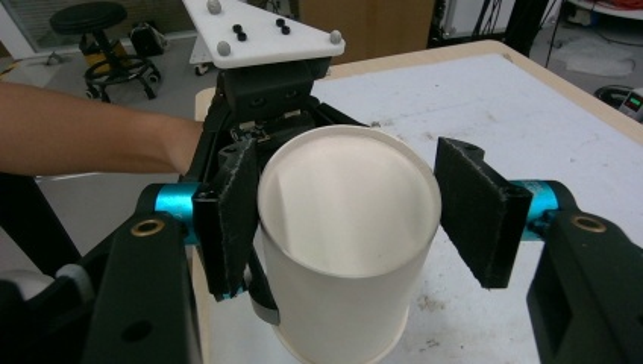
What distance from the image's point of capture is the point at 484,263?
8.1 cm

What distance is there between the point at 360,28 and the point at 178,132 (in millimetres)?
1745

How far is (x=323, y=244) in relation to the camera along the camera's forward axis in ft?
0.293

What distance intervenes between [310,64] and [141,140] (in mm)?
179

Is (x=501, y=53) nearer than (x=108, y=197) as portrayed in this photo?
Yes

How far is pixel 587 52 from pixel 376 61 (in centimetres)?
211.2

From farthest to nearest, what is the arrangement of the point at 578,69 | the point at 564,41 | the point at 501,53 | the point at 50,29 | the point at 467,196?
the point at 50,29, the point at 564,41, the point at 578,69, the point at 501,53, the point at 467,196

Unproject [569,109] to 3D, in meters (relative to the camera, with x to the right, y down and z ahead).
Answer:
(0.338, -0.097, 0.446)

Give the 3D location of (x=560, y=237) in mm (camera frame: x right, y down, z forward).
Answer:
(48, 11, 66)

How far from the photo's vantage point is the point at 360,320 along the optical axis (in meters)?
0.111

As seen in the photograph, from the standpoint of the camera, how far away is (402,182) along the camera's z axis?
101mm

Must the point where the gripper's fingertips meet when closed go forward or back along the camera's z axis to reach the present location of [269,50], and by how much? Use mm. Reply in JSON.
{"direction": "forward", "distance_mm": 40}

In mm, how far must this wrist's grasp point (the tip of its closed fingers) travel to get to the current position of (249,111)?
94

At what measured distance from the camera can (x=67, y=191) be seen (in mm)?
1310

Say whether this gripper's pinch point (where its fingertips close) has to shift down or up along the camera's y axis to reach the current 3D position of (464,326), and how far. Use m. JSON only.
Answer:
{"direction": "down", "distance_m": 0.104}

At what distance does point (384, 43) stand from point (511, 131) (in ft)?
5.353

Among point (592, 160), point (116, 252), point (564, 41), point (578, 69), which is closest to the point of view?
point (116, 252)

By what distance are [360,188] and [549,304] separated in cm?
5.3

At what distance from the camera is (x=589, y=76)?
177.9 centimetres

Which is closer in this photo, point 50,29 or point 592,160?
point 592,160

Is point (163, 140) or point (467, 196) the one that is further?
point (163, 140)

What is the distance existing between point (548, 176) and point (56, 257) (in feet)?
2.118

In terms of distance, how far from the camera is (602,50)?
1987 millimetres

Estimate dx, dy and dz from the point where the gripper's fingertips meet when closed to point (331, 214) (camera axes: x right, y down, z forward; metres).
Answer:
(-0.006, 0.003, -0.018)

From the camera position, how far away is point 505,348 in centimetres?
23.8

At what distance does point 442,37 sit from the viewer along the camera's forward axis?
1.898m

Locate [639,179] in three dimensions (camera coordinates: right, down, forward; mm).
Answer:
(338, -2, 348)
